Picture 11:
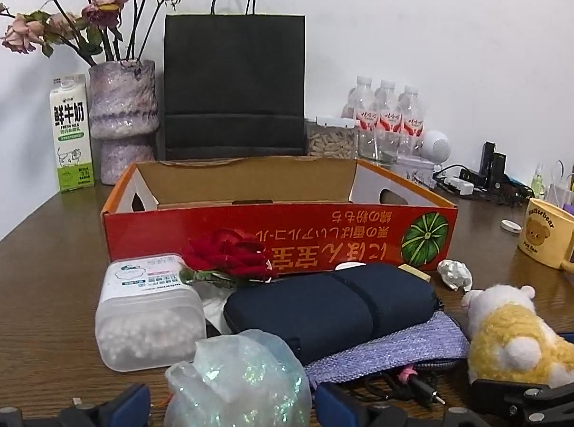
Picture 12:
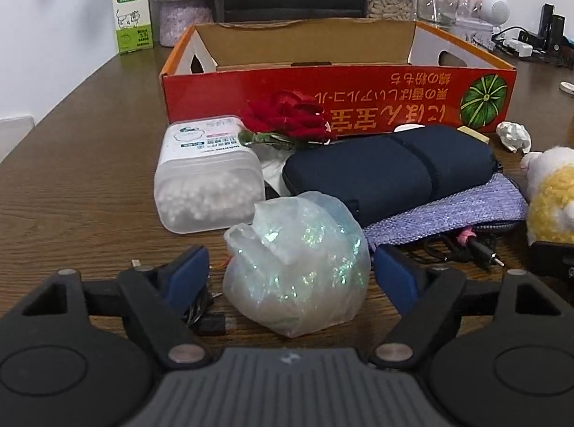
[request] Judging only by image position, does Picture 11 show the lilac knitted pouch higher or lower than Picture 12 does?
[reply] lower
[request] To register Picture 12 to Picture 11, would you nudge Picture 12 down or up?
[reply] down
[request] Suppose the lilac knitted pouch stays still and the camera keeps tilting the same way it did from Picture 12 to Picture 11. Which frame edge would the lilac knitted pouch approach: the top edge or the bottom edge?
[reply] the bottom edge
